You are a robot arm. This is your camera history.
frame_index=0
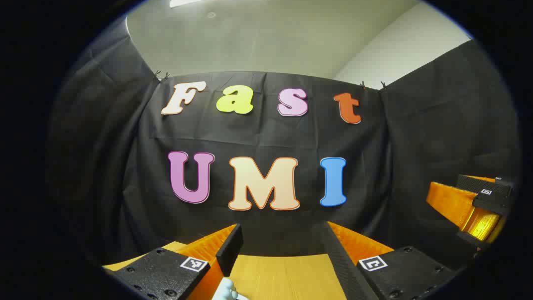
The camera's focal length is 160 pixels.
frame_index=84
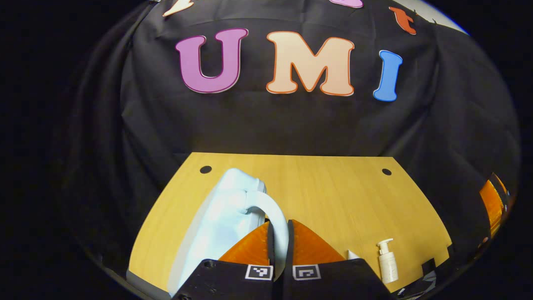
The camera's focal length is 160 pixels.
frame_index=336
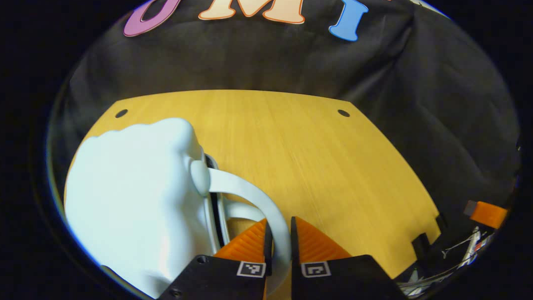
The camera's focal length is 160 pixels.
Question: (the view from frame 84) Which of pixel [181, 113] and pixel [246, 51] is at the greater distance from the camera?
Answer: Pixel [181, 113]

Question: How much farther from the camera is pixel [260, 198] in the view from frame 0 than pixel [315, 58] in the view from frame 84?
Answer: 24.6 cm

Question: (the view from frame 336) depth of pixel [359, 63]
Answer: 51.2 cm

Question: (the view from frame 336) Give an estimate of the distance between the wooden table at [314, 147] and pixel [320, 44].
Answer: 45.4 cm

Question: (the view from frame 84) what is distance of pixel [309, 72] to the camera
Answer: 50.6 cm

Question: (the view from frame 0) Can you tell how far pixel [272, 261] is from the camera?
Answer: 59.7 cm

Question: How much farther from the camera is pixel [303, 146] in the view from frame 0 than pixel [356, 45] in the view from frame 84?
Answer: 38.8 cm

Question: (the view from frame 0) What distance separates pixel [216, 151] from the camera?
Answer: 78.7 cm

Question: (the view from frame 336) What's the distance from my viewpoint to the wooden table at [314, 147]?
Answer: 39.7 cm

